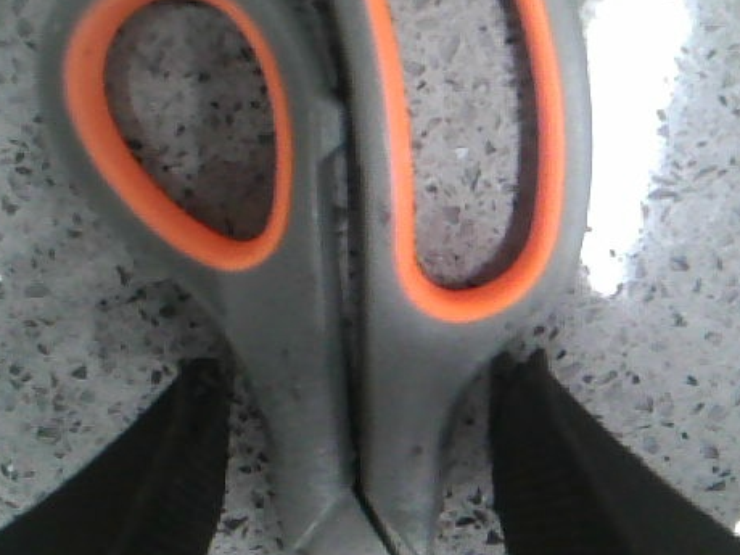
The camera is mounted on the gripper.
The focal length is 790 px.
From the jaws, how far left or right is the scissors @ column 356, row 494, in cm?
left 0.1 centimeters

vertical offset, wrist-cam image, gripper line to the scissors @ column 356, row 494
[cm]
down 1.4 centimeters

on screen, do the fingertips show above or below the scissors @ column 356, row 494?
above

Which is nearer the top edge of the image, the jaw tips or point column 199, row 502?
the jaw tips

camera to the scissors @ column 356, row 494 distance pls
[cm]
approx. 12.2 centimeters

